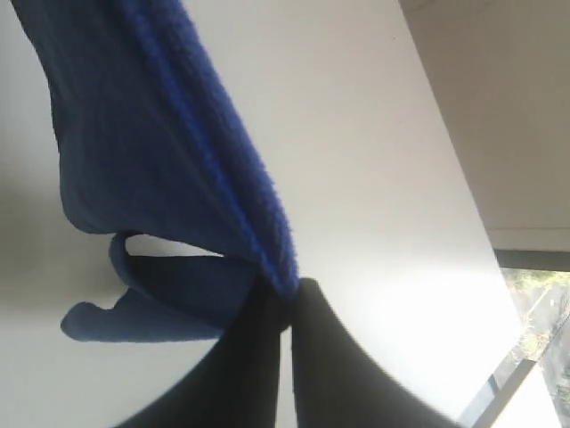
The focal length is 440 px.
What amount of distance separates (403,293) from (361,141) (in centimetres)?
21.1

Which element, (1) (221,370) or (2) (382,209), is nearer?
(1) (221,370)

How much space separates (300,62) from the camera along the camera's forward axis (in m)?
0.53

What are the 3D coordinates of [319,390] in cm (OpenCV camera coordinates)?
(0.6, 3.1, 7.0)

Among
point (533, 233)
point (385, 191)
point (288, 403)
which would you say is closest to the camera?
point (288, 403)

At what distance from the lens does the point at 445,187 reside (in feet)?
2.18

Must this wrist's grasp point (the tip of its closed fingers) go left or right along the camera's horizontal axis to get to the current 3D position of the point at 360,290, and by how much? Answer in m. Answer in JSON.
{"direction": "right", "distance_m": 0.096}

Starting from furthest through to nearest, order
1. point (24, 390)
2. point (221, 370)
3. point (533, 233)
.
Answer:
point (533, 233)
point (24, 390)
point (221, 370)

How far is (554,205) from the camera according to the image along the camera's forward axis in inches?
35.79

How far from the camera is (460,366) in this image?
636 millimetres

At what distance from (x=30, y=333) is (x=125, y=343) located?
74mm

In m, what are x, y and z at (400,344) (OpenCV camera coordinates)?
(0.152, 0.194, 0.575)

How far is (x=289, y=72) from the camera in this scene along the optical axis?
0.52m

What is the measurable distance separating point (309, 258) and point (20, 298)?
0.29 meters

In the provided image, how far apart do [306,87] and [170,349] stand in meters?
0.33

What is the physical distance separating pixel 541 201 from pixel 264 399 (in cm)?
101.7

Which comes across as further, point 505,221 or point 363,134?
point 505,221

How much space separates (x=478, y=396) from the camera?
66.9cm

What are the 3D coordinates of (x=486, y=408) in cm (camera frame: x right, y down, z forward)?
(31.1, 32.6, 67.9)

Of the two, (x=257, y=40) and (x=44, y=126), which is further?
(x=257, y=40)

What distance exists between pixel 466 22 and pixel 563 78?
0.19m

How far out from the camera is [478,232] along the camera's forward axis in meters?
0.70

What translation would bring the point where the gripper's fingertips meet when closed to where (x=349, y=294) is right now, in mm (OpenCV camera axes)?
(81, 89, 416)

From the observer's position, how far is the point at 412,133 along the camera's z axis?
0.64m

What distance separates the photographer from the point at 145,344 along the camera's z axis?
0.40 meters

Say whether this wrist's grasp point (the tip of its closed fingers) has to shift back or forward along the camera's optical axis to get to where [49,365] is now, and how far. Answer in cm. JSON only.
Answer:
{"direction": "forward", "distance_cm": 23.4}

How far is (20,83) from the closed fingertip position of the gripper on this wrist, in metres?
0.35
